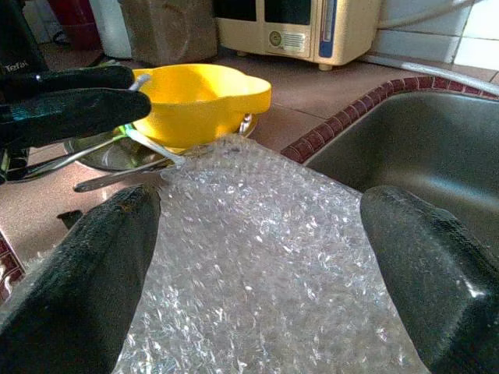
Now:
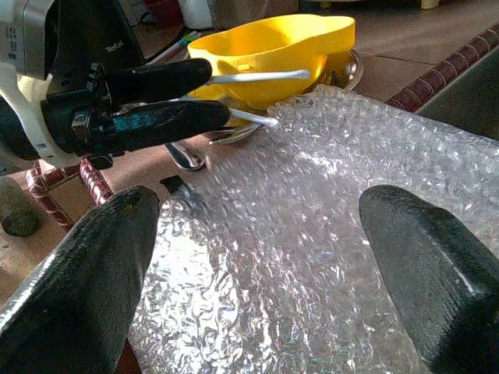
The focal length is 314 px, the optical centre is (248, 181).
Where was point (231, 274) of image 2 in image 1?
hidden
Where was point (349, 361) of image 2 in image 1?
out of view
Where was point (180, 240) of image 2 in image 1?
hidden
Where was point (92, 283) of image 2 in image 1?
on the gripper
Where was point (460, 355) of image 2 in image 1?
on the gripper
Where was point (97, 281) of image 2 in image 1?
on the gripper
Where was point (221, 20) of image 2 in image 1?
[140, 53]
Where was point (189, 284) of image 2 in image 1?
hidden
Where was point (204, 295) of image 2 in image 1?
hidden
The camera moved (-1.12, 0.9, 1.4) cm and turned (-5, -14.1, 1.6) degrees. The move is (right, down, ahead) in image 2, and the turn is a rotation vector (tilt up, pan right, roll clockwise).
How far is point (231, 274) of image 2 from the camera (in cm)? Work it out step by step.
In image 1: hidden, so can't triangulate
Estimated depth ≈ 13.4 cm
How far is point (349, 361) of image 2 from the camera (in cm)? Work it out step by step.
In image 1: out of view, so can't triangulate
Estimated depth ≈ 9.5 cm
